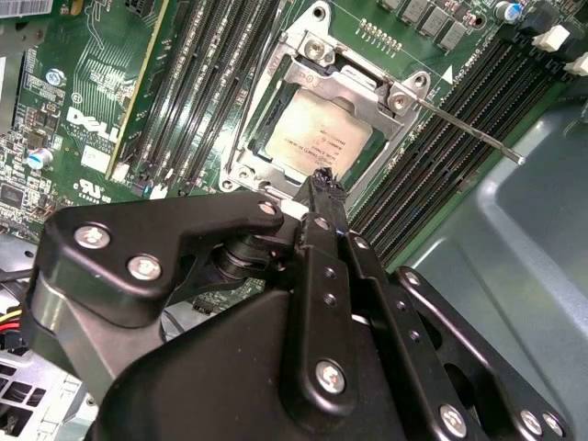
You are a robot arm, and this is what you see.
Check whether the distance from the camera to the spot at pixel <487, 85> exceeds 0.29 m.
no
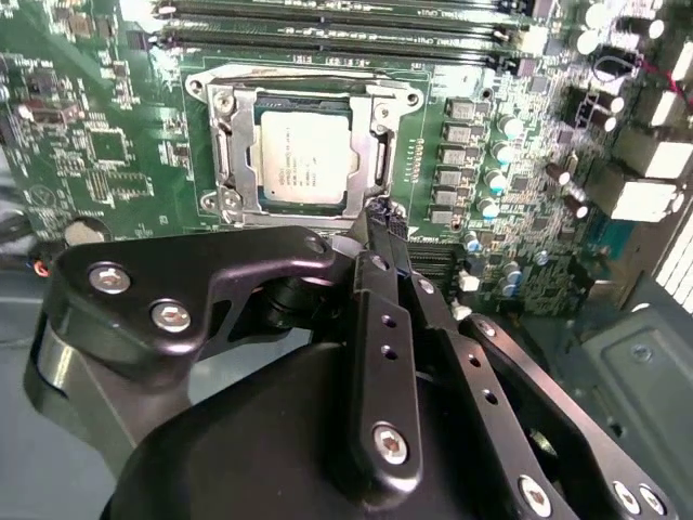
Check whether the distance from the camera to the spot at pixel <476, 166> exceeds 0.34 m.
no
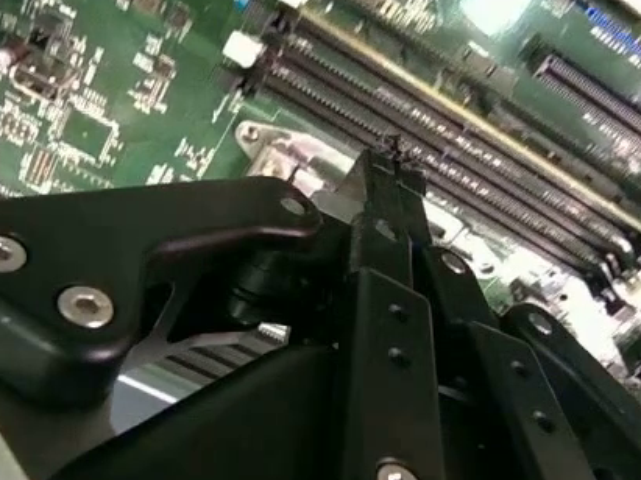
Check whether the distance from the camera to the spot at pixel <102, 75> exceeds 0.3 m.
no
